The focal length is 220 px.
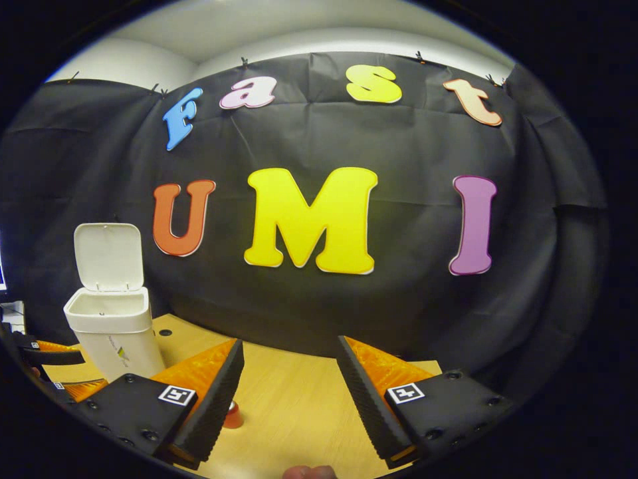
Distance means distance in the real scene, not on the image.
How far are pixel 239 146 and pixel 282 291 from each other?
52.8 cm

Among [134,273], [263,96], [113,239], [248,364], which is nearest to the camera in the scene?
[113,239]

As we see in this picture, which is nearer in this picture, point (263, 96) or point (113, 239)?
point (113, 239)

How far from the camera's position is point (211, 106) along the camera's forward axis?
0.596m

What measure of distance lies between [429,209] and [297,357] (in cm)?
62.7

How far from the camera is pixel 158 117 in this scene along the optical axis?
0.667 metres

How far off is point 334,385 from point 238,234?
0.568 metres

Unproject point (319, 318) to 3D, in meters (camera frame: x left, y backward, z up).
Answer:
(-0.008, -0.560, -0.250)

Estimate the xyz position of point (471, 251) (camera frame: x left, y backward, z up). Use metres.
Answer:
(-0.411, -0.458, -0.032)

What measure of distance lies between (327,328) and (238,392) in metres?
0.323

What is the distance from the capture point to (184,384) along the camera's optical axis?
0.213 feet

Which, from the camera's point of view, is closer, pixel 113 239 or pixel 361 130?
pixel 113 239

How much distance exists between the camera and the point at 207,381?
0.244ft

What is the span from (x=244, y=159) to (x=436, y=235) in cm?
60.1

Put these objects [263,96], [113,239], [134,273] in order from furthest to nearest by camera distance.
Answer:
[263,96] → [134,273] → [113,239]

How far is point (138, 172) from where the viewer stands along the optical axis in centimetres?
66.7

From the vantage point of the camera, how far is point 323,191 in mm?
539

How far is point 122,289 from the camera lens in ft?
1.231

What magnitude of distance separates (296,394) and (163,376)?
0.500m

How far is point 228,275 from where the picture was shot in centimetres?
59.2

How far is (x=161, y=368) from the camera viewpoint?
28.1cm

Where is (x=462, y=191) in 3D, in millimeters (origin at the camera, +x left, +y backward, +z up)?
(-388, -460, 144)
